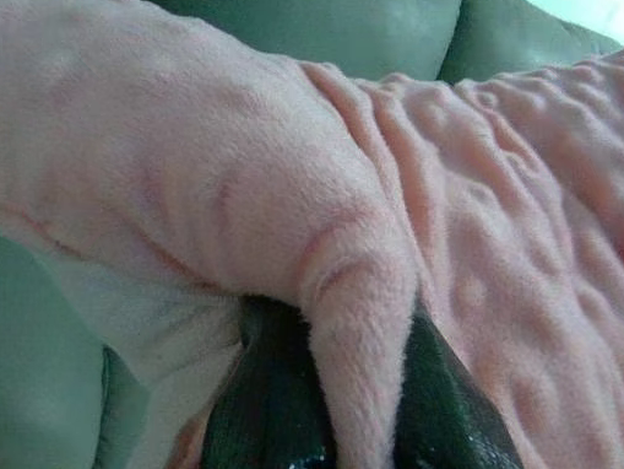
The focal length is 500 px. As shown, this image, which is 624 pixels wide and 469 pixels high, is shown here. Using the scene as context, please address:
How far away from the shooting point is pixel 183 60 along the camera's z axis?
0.087 m

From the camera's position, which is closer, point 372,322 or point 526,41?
point 372,322

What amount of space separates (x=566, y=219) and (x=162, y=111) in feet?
0.379

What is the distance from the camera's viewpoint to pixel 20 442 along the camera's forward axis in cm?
36.7

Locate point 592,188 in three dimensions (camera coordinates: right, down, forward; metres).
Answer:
(0.084, -0.014, 0.150)

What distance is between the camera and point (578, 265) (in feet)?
0.437

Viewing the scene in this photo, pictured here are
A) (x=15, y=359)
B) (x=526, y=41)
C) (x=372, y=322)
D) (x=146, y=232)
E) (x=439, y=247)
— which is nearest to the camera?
(x=372, y=322)

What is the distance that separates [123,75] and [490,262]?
0.279ft

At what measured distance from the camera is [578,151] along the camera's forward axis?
15.6 centimetres

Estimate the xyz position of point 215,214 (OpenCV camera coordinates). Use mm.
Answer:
(-15, -3, 75)

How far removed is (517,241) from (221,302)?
2.94 inches

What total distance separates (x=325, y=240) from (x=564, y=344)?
7.0 cm

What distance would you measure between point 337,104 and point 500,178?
1.96 inches

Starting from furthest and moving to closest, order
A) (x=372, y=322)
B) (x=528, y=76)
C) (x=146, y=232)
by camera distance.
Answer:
(x=528, y=76) → (x=146, y=232) → (x=372, y=322)

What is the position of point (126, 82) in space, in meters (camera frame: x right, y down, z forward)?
(-0.032, -0.026, 0.085)

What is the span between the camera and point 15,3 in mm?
106

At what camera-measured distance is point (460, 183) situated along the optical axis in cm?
12.9

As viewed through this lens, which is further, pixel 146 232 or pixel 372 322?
pixel 146 232

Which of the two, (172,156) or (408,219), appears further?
(408,219)

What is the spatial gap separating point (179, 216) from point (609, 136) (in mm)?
145

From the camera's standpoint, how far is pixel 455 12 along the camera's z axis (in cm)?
88.7

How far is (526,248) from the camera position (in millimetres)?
122

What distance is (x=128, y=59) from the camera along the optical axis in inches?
3.48
